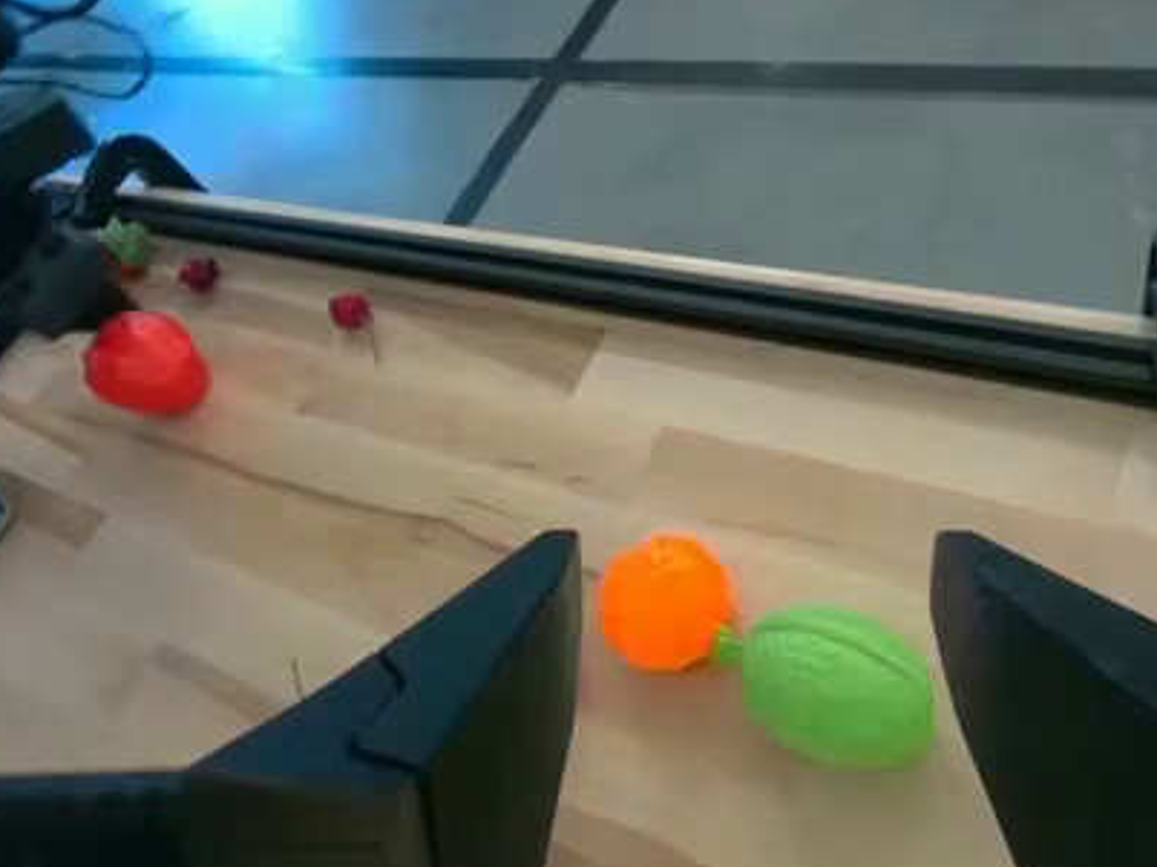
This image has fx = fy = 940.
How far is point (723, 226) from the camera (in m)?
1.793
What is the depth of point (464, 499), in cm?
44.6
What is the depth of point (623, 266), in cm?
47.4
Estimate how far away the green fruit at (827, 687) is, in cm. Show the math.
True size ≈ 5.2 cm
Endpoints: (827, 606), (827, 764)
Size in the image = 764 - 606 = 158 px
Depth = focal length × true size / size in the image = 940 × 5.2 / 158 = 30.9 cm
